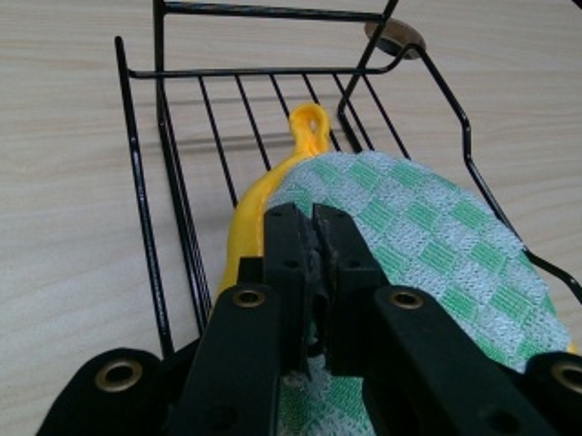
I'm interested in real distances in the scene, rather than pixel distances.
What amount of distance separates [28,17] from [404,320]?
265 mm

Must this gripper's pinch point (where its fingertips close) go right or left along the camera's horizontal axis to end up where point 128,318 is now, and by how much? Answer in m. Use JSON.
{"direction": "left", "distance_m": 0.068}

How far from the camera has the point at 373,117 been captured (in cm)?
24.8

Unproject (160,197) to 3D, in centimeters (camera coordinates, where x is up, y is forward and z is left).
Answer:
(1.0, 18.4, 6.2)

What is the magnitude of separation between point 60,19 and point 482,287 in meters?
0.261

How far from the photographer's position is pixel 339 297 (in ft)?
0.265

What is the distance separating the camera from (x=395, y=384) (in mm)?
66

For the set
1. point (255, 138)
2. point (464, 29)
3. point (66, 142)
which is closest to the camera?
point (66, 142)

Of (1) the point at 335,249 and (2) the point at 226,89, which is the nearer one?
(1) the point at 335,249

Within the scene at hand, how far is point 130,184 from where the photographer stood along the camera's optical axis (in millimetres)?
183

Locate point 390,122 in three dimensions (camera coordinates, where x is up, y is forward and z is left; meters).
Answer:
(0.054, 0.228, -0.056)

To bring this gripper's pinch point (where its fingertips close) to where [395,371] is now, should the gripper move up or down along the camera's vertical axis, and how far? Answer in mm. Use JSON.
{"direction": "down", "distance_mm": 17}

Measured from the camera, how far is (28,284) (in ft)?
0.489

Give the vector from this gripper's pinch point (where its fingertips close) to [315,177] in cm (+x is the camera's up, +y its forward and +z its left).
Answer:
(2.2, 3.0, -0.5)

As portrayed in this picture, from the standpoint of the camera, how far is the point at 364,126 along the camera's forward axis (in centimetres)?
24.2

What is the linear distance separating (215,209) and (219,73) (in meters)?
0.065

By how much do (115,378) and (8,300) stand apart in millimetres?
118

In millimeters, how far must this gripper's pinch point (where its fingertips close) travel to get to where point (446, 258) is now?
51

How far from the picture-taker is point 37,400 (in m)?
0.131

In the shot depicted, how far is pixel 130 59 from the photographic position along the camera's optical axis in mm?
223

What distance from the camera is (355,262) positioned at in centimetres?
8.5

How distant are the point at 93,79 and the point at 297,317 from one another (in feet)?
0.635

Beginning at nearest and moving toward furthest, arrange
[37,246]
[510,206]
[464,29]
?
[37,246], [510,206], [464,29]

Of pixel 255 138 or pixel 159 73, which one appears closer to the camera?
pixel 159 73

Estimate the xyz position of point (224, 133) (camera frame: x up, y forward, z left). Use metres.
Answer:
(0.046, 0.213, 0.036)

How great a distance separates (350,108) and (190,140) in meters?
0.093

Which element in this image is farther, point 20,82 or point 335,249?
point 20,82
